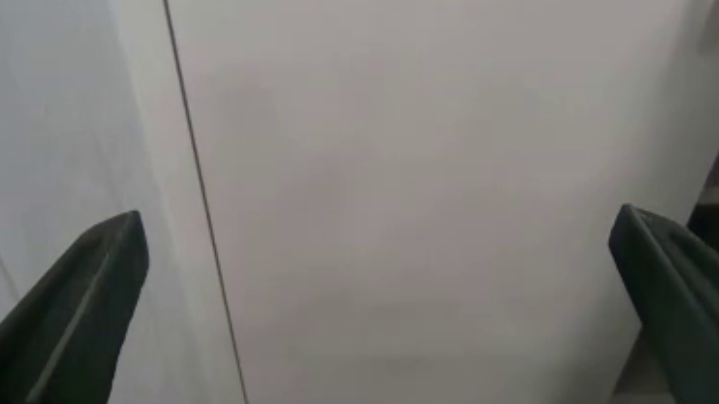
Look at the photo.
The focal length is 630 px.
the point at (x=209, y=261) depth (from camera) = 50.5cm
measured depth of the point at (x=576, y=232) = 52.2cm
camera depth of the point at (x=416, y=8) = 39.2cm
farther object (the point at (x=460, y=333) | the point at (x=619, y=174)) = the point at (x=460, y=333)
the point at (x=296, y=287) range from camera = 53.3cm
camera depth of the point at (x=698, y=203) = 52.2cm
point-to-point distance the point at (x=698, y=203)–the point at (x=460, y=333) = 23.0cm
